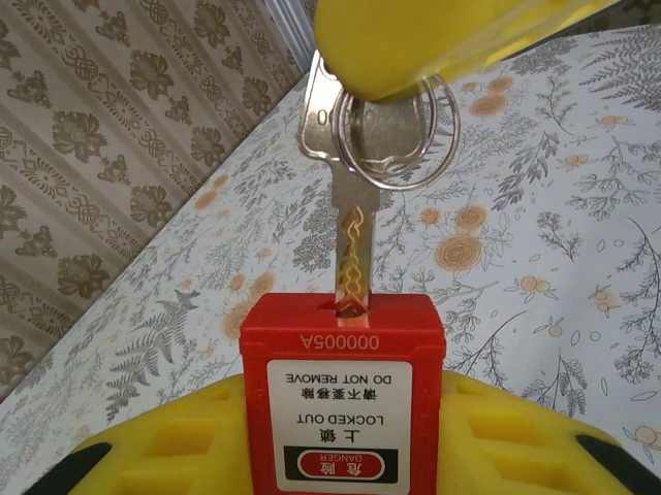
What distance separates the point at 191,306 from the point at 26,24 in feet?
1.31

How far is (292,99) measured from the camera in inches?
28.27

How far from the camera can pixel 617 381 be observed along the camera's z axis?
23.8 centimetres

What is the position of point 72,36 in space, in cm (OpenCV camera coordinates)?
(-34.0, -27.6, 51.9)

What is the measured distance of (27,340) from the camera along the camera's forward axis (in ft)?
1.76

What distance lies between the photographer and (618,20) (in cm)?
49.2

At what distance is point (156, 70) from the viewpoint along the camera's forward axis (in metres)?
0.60

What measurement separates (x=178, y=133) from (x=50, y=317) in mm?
329

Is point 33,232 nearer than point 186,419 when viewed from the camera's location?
No

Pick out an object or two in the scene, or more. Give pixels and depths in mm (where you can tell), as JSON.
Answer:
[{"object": "silver key", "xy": [356, 222], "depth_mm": 80}, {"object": "red safety padlock", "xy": [343, 397], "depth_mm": 75}, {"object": "ring", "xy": [398, 129]}]

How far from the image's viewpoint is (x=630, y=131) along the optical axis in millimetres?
353

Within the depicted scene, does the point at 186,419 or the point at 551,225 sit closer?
the point at 186,419

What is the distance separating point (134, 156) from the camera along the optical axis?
0.60m

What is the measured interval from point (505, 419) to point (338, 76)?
66 mm

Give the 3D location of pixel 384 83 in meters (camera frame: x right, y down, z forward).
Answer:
(0.008, -0.026, 0.063)

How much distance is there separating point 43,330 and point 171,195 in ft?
0.87

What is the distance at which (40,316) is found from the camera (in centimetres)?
54.4

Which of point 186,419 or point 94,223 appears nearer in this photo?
point 186,419
